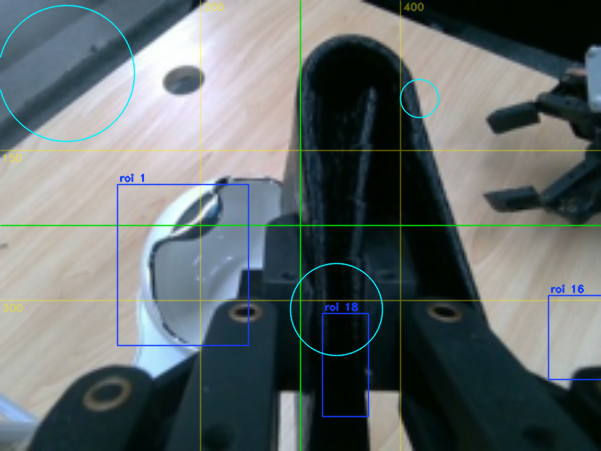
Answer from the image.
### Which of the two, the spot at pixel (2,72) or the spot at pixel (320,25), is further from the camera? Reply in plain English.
Between the spot at pixel (2,72) and the spot at pixel (320,25), the more distant from the lens is the spot at pixel (2,72).

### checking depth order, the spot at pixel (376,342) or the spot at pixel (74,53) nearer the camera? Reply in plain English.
Between the spot at pixel (74,53) and the spot at pixel (376,342), the nearer to the camera turns out to be the spot at pixel (376,342).

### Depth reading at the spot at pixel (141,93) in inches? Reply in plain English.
Looking through the camera, the spot at pixel (141,93) is about 18.2 inches away.

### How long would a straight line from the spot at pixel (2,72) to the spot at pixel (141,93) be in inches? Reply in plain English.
Taking depth into account, the spot at pixel (2,72) and the spot at pixel (141,93) are 44.6 inches apart.

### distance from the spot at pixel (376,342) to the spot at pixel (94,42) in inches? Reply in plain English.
distance from the spot at pixel (376,342) to the spot at pixel (94,42) is roughly 60.5 inches

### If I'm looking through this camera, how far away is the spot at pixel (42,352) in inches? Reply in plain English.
The spot at pixel (42,352) has a depth from the camera of 12.7 inches.

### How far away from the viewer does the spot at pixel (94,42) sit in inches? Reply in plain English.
Judging by eye, the spot at pixel (94,42) is 51.1 inches from the camera.

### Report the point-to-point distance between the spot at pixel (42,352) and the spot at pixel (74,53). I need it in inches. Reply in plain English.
The real-world distance between the spot at pixel (42,352) and the spot at pixel (74,53) is approximately 50.0 inches.

